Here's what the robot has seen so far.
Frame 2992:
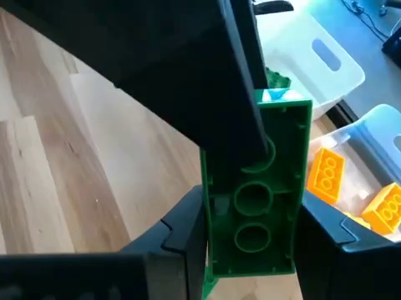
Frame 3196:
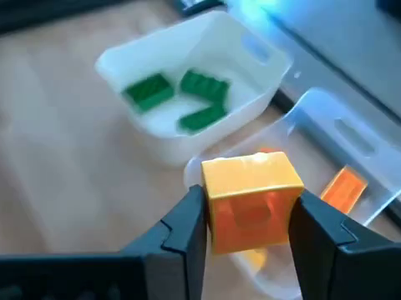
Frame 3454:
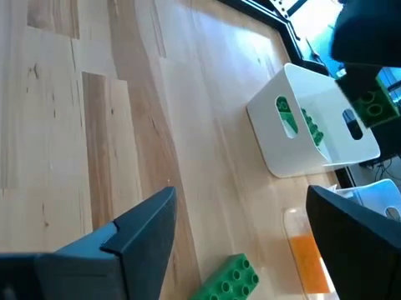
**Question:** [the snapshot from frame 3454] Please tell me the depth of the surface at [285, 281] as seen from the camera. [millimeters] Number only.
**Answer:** 298

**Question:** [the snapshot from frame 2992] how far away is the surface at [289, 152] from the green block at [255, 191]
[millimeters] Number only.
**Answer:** 18

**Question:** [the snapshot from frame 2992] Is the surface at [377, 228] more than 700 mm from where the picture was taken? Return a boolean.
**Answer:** false

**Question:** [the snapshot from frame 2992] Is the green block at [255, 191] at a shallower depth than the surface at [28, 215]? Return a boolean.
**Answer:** true

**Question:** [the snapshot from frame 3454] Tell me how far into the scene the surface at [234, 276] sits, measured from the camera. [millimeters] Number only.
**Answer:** 243

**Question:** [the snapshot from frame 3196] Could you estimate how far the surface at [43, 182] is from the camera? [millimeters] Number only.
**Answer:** 306

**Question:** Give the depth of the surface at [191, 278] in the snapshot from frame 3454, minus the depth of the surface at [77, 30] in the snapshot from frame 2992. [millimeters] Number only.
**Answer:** 184

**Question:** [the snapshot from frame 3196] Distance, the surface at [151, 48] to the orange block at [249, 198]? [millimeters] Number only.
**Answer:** 302

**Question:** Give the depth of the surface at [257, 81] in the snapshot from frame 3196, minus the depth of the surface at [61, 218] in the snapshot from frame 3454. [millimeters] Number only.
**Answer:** 194

